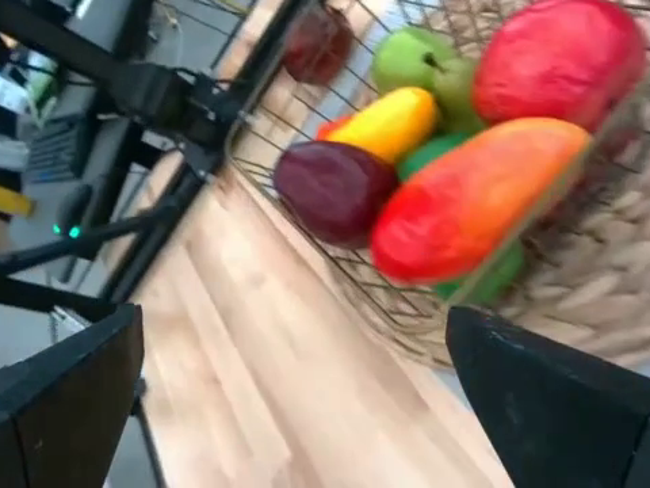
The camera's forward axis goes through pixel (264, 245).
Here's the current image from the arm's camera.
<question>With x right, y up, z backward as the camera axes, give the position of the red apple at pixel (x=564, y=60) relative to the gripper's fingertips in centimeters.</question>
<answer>(14.5, 11.5, -11.3)</answer>
